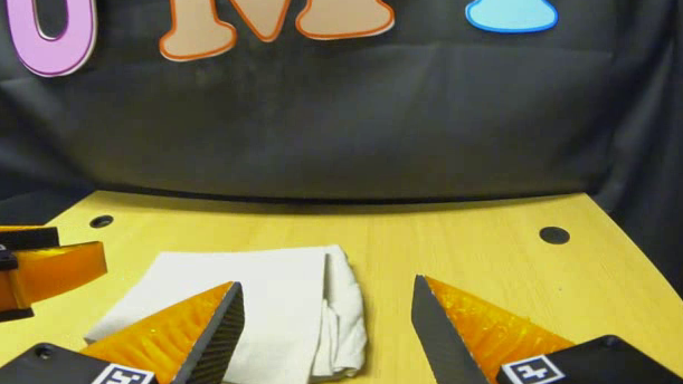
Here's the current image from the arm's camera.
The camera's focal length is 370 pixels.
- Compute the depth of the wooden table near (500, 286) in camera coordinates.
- 0.475 meters
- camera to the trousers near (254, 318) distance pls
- 0.416 meters
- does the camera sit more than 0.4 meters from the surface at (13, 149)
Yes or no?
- yes
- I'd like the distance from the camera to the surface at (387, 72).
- 0.541 meters
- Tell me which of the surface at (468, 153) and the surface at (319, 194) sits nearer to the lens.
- the surface at (468, 153)
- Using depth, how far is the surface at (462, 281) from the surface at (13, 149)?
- 1.035 meters
